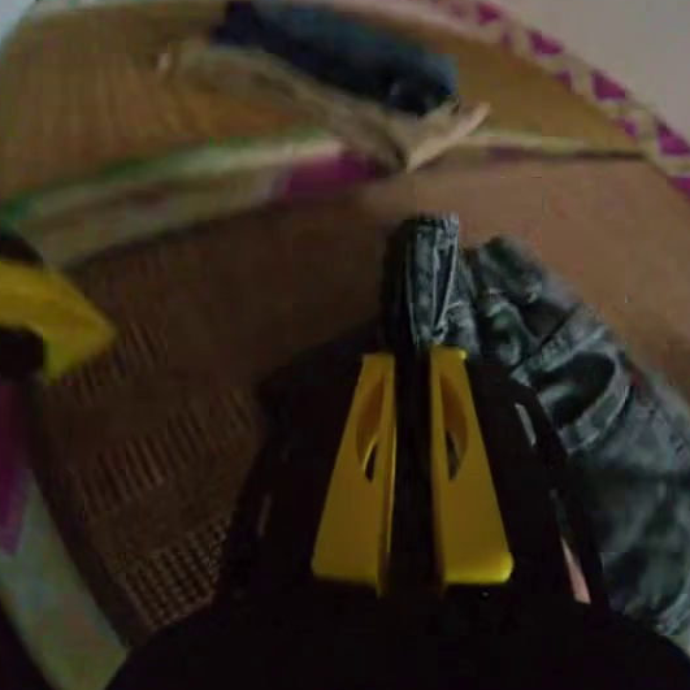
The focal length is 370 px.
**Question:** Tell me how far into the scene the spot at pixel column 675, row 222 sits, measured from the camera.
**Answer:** 85.4 cm

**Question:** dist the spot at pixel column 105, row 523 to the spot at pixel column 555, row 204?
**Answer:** 76.6 cm

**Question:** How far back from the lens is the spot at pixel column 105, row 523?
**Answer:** 21.1 cm

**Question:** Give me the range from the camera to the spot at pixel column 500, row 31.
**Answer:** 162.1 cm

